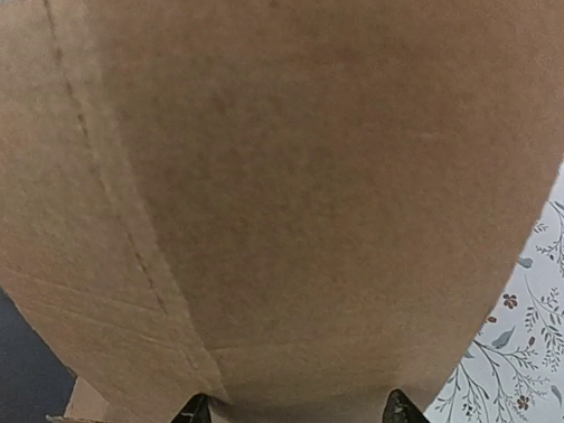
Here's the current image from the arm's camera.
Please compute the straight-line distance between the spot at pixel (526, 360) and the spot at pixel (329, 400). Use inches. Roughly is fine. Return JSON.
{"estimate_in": 12}
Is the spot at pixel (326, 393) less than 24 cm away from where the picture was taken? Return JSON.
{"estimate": true}
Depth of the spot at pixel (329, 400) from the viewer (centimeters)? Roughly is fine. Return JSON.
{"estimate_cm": 10}
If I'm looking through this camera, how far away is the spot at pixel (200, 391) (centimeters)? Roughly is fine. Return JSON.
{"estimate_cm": 10}
